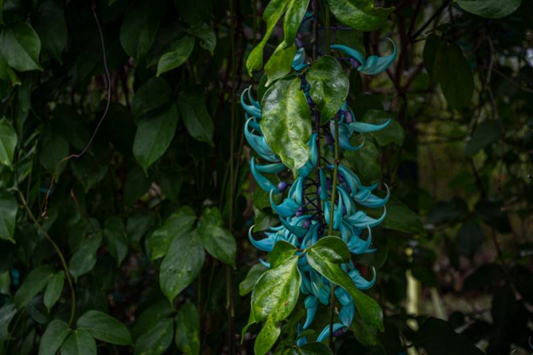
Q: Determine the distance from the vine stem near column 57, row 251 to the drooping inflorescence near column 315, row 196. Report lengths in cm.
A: Approximately 62.5 cm.
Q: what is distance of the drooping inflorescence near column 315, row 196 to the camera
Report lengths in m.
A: Its depth is about 1.323 m.
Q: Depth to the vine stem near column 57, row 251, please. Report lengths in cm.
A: Depth: 173.8 cm.
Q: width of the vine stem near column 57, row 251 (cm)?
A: 0.5 cm
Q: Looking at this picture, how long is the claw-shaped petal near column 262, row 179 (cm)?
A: 5.8 cm.
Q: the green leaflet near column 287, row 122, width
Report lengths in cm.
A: It's about 6.2 cm across.
